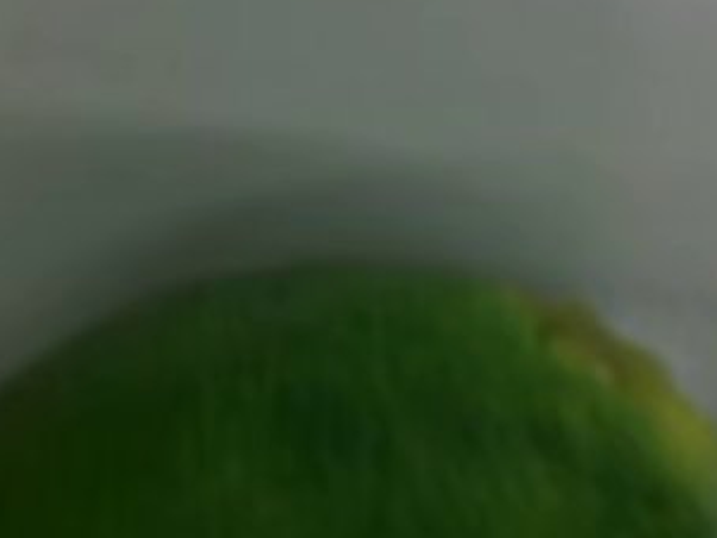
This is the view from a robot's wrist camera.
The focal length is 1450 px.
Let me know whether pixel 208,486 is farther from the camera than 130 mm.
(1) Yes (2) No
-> 2
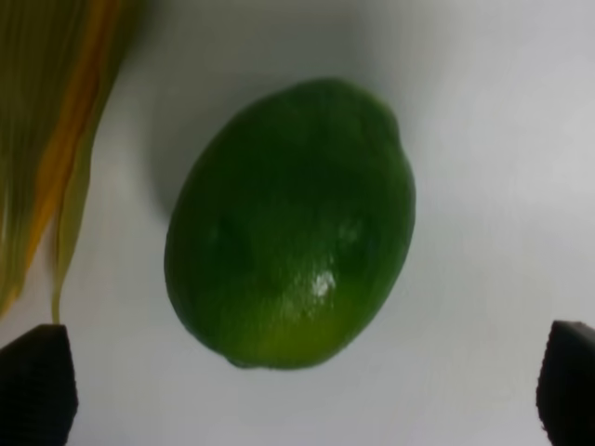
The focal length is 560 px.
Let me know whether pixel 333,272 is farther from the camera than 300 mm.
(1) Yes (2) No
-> 2
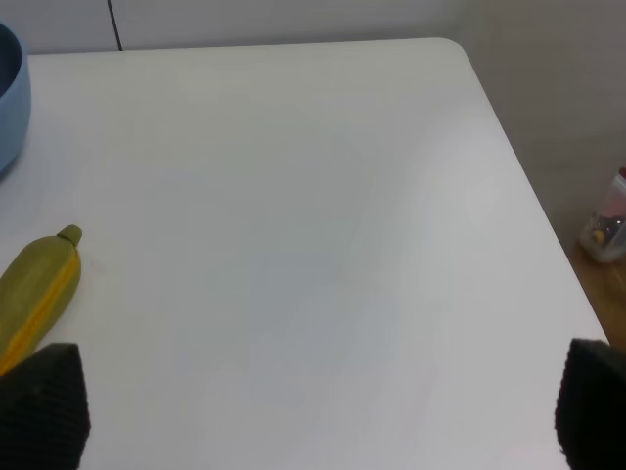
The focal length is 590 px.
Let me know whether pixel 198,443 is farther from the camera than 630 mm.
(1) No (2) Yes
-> 1
